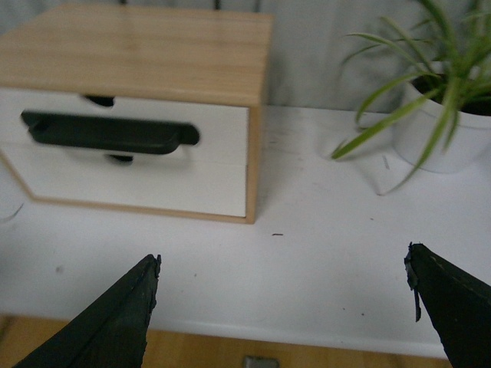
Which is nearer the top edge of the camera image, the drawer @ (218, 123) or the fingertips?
the drawer @ (218, 123)
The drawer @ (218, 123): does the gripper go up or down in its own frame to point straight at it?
down
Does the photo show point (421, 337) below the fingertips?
yes
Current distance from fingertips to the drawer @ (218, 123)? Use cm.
24.2
